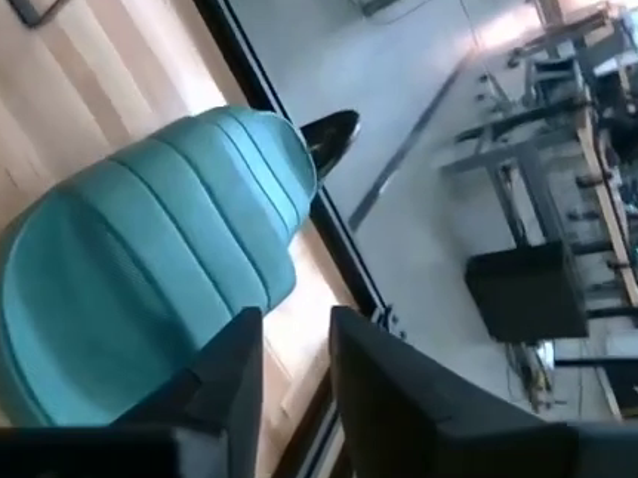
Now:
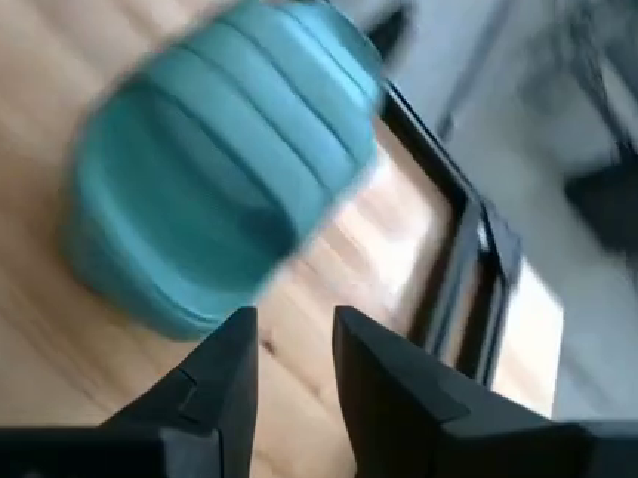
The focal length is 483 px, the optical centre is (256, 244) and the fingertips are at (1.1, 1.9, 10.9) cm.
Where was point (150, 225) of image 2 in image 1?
[54, 335]
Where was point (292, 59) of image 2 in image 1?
[231, 193]
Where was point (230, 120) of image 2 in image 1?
[155, 247]
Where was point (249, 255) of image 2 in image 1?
[149, 368]
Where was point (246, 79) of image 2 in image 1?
[181, 210]
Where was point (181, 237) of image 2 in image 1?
[83, 347]
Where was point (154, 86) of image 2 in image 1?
[85, 200]
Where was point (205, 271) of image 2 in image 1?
[94, 383]
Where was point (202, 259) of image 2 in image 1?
[94, 372]
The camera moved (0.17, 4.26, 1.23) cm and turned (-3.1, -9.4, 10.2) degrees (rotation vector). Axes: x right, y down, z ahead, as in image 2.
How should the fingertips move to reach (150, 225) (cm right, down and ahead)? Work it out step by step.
In image 1: (54, 335)
Lens distortion: small
Without the rotation = (54, 335) rotated by (3.1, 9.4, -10.2) degrees = (159, 330)
Parallax in y = 330 − 225 = 105 px
Pixels from centre = 330 − 244 = 86 px
Depth = (focal length × move down − pixels from centre × move ahead) ÷ parallax = (483 × 4.26 − 86 × 1.23) ÷ 105 = (2057.58 − 105.78) ÷ 105 = 1951.8 ÷ 105 = 18.6 cm
Right of the camera = (x − centre x) × depth ÷ focal length = (150 − 256) × 18.6 ÷ 483 = -4.1 cm
Down from the camera = (y − centre y) × depth ÷ focal length = (225 − 244) × 18.6 ÷ 483 = -0.7 cm
Offset = (right, down, depth) − fingertips = (-4.1, -0.7, 18.6) − (1.1, 1.9, 10.9) = (-5.2, -2.6, 7.7) cm
Would the fingertips close on that exact spot? no
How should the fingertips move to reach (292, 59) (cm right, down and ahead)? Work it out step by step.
In image 1: (231, 193)
Lens distortion: small
Without the rotation = (231, 193) rotated by (3.1, 9.4, -10.2) degrees = (299, 164)
Parallax in y = 164 − 59 = 105 px
Pixels from centre = 164 − 244 = -80 px
Depth = (focal length × move down − pixels from centre × move ahead) ÷ parallax = (483 × 4.26 − (-80) × 1.23) ÷ 105 = (2057.58 − (-98.4)) ÷ 105 = 2155.98 ÷ 105 = 20.5 cm
Right of the camera = (x − centre x) × depth ÷ focal length = (292 − 256) × 20.5 ÷ 483 = 1.5 cm
Down from the camera = (y − centre y) × depth ÷ focal length = (59 − 244) × 20.5 ÷ 483 = -7.9 cm
Offset = (right, down, depth) − fingertips = (1.5, -7.9, 20.5) − (1.1, 1.9, 10.9) = (0.4, -9.8, 9.6) cm
Would the fingertips close on that exact spot? no
